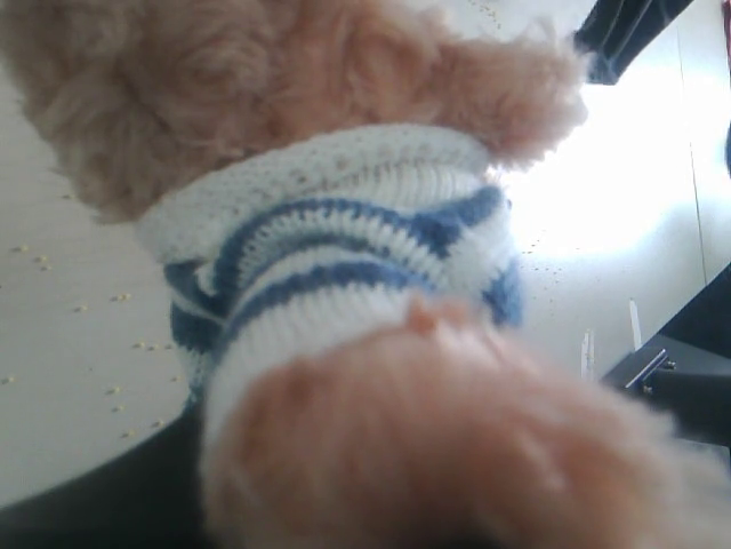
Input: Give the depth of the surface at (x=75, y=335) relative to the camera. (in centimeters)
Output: roughly 19.7 cm
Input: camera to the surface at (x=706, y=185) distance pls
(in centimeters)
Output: roughly 81.5 cm
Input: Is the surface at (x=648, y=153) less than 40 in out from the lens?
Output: yes
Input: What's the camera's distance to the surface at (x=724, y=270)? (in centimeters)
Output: roughly 85.0 cm
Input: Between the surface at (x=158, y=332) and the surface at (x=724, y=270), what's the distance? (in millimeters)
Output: roughly 885 mm
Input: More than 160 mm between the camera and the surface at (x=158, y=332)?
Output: yes
